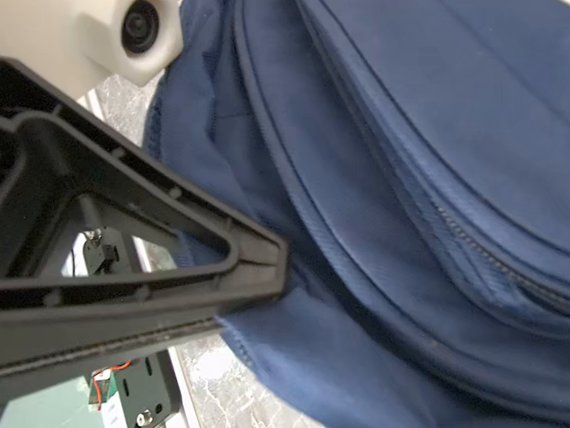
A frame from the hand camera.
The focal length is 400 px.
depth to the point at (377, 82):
0.106 m
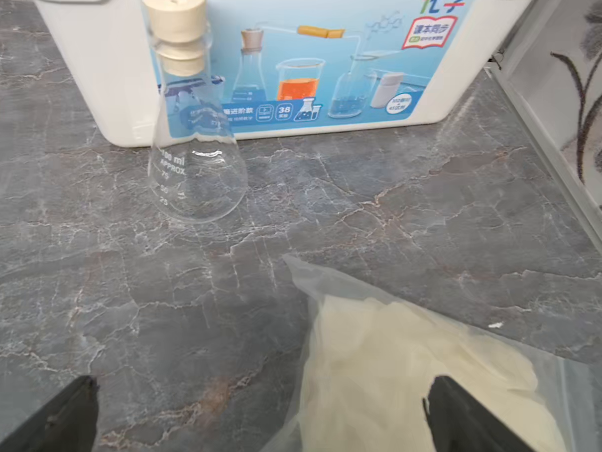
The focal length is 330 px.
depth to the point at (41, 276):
0.170 m
